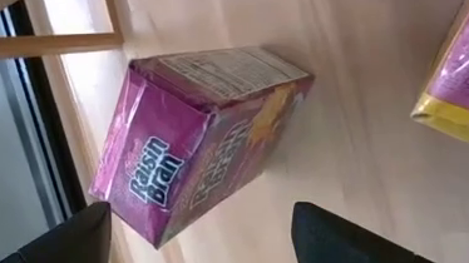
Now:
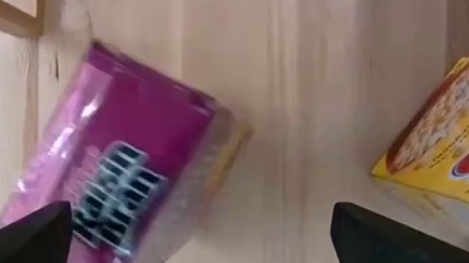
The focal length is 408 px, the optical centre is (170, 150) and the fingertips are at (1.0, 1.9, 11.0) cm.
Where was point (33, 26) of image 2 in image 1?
[114, 39]
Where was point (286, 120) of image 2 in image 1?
[329, 47]
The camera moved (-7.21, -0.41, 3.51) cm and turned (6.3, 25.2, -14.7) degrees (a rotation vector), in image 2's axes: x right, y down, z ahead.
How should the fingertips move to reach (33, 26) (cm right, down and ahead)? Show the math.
In image 1: (114, 39)
Lens distortion: small
With the camera's turn undone = (114, 39) rotated by (-6.3, -25.2, 14.7) degrees = (-57, 36)
Parallax in x = -57 - 33 = -90 px
Pixels from centre = -57 - 170 = -227 px
Depth = (focal length * move right - pixels from centre * move ahead) / parallax = (408 * (-7.21) - (-227) * 3.51) / (-90) = (-2941.68 - (-796.77)) / (-90) = -2144.91 / (-90) = 23.8 cm
Right of the camera = (x - centre x) * depth / focal length = (33 - 170) * 23.8 / 408 = -8.0 cm
Down from the camera = (y - centre y) * depth / focal length = (26 - 150) * 23.8 / 408 = -7.2 cm
From the fingertips = (right, down, depth) - fingertips = (-8.0, -7.2, 23.8) - (1.0, 1.9, 11.0) = (-9.0, -9.1, 12.8) cm
Between the fingers? no
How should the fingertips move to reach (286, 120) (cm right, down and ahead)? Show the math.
In image 1: (329, 47)
Lens distortion: small
With the camera's turn undone = (329, 47) rotated by (-6.3, -25.2, 14.7) degrees = (156, 117)
Parallax in x = 156 - 286 = -130 px
Pixels from centre = 156 - 170 = -14 px
Depth = (focal length * move right - pixels from centre * move ahead) / parallax = (408 * (-7.21) - (-14) * 3.51) / (-130) = (-2941.68 - (-49.14)) / (-130) = -2892.54 / (-130) = 22.3 cm
Right of the camera = (x - centre x) * depth / focal length = (286 - 170) * 22.3 / 408 = 6.3 cm
Down from the camera = (y - centre y) * depth / focal length = (120 - 150) * 22.3 / 408 = -1.6 cm
From the fingertips = (right, down, depth) - fingertips = (6.3, -1.6, 22.3) - (1.0, 1.9, 11.0) = (5.3, -3.5, 11.3) cm
Between the fingers? no
